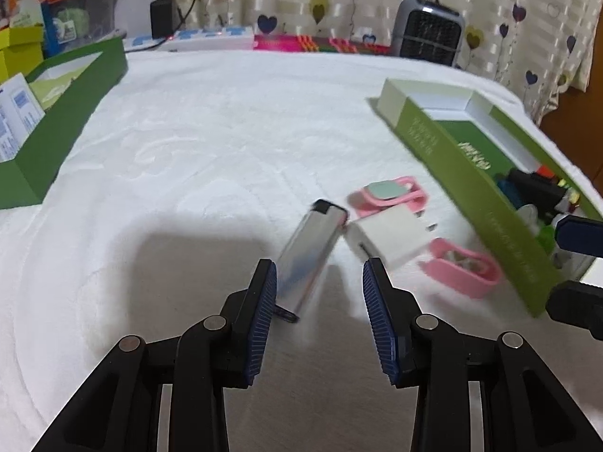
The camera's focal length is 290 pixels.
how wide the silver lighter at (303,257) is?
(A) 9.8 centimeters
(B) 2.3 centimeters
(C) 4.8 centimeters
(D) 20.2 centimeters
(B)
quick check: the small heater at (427,31) or the pink clip at (477,283) closer to cam?
(A) the small heater
(B) the pink clip
(B)
